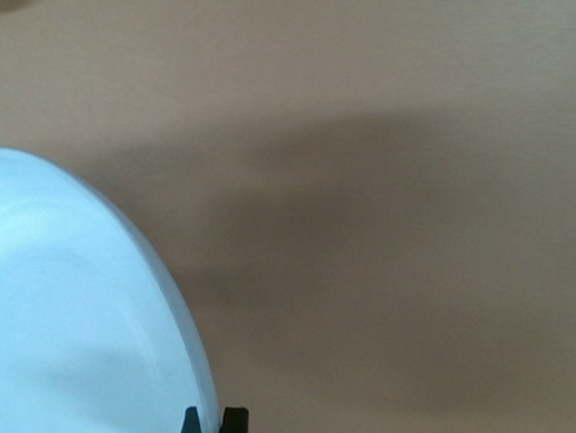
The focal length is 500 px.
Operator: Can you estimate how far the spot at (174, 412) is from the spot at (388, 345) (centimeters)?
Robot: Roughly 20.3 centimeters.
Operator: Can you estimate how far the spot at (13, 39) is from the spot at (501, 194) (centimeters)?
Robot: Roughly 34.7 centimeters.
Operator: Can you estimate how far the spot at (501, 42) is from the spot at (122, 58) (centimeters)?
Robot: Roughly 23.7 centimeters.
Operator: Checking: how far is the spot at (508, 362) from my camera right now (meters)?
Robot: The spot at (508, 362) sits about 0.333 meters away.
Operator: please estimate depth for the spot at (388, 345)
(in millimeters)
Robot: Looks like 349 millimeters.
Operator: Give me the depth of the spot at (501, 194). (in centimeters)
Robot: About 31.0 centimeters.
